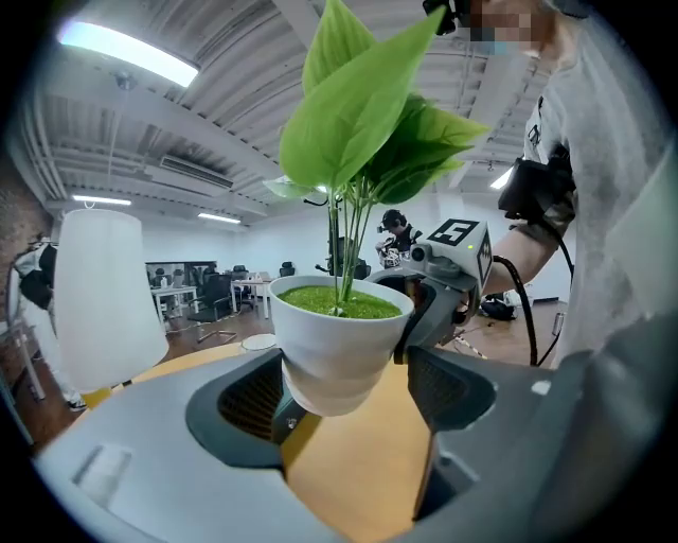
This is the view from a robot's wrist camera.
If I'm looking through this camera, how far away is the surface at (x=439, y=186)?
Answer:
Close to 303.4 cm.
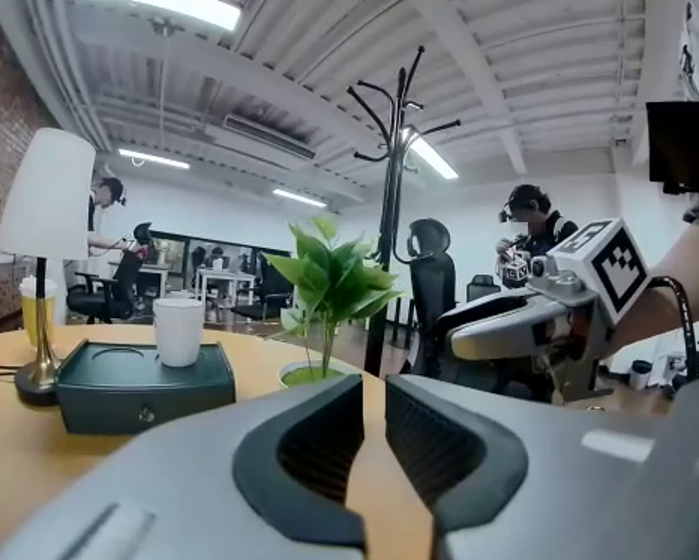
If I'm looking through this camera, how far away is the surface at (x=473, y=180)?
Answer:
Close to 316.4 cm.
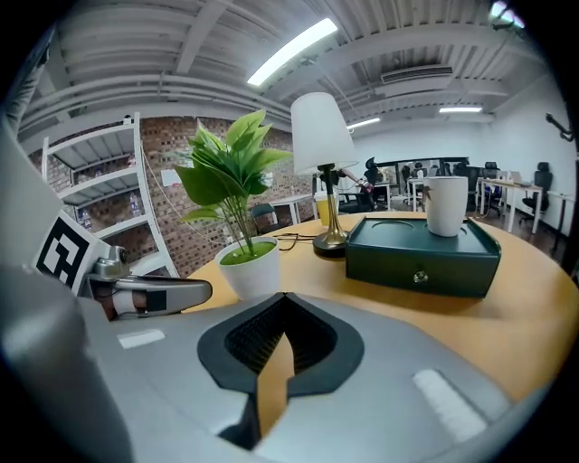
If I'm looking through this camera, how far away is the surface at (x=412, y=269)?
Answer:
Close to 15.6 cm.
